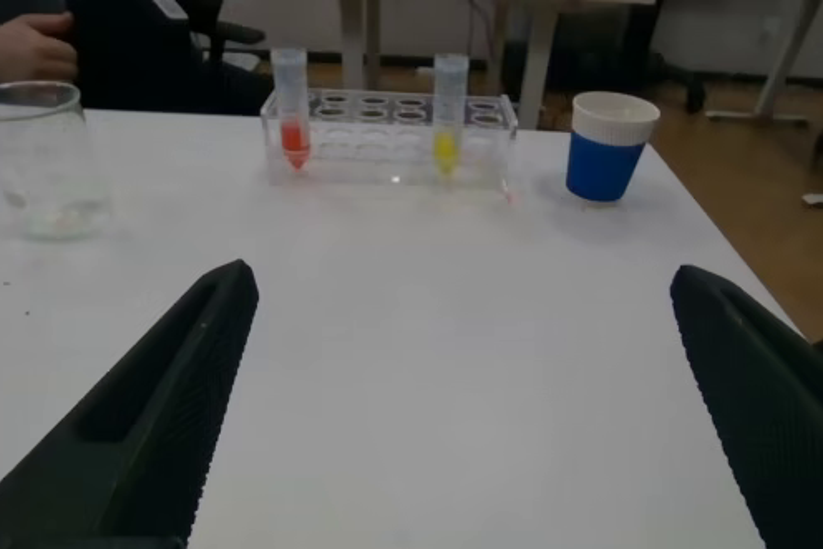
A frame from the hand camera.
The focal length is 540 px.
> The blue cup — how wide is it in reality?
6 cm
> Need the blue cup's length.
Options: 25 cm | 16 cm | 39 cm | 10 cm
10 cm
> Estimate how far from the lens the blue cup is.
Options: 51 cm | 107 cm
51 cm
